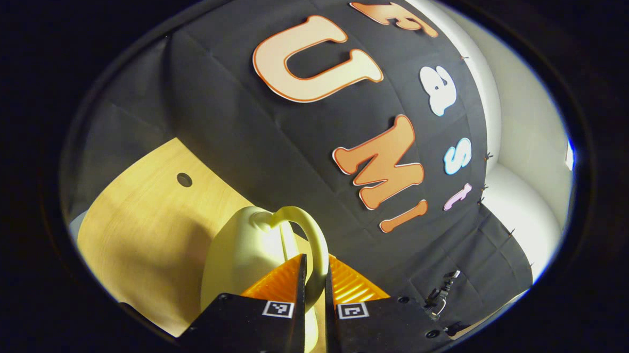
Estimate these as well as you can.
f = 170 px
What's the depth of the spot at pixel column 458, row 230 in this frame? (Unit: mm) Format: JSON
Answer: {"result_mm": 880}
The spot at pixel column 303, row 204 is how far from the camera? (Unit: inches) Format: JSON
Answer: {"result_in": 28.1}
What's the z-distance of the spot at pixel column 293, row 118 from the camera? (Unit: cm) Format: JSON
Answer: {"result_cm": 48.9}
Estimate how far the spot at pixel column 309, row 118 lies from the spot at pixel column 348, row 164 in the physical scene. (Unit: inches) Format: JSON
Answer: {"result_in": 9.1}
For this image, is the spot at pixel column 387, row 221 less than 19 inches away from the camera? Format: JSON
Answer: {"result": false}
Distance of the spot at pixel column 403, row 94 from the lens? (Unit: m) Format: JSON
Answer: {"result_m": 0.463}
